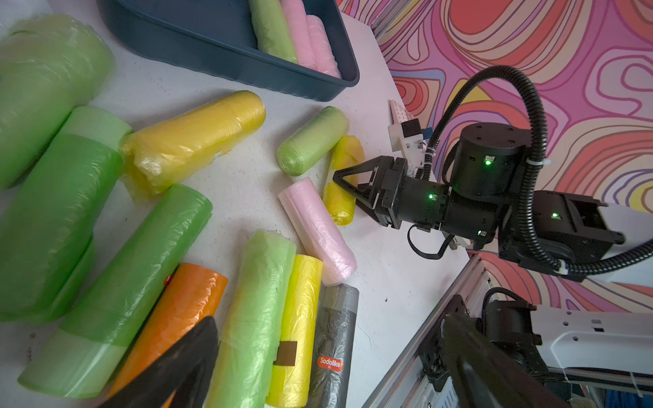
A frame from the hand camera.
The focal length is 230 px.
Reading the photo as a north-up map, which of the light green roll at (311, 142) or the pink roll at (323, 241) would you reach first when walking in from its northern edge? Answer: The light green roll.
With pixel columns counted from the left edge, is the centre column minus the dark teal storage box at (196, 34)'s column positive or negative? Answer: Positive.
